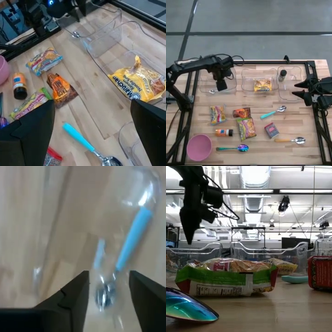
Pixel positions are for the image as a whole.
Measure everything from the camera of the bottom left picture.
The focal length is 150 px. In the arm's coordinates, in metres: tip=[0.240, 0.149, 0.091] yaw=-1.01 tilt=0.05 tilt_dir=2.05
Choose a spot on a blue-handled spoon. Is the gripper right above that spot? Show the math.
Blue-handled spoon: at (125, 256)
Spot straight below the gripper: (108, 238)
Error right in the image ≈ 0.025 m
Error up in the image ≈ -0.025 m
Image right, in the arm's axes = (cos(yaw), sin(yaw)) = (cos(-1.01), sin(-1.01)) = (0.532, -0.847)
Image up, in the arm's axes = (-sin(yaw), cos(yaw)) = (0.847, 0.532)
Move = error right × image right + error up × image up = 0.025 × (0.532, -0.847) + (-0.025) × (0.847, 0.532) = (-0.008, -0.034) m
New position = tip + move = (0.240, 0.149) + (-0.008, -0.034) = (0.232, 0.115) m
Length of the move = √((-0.008)² + (-0.034)²) = 0.035 m
Lined up (within 0.02 m)? 0.035 ≥ 0.02, so no
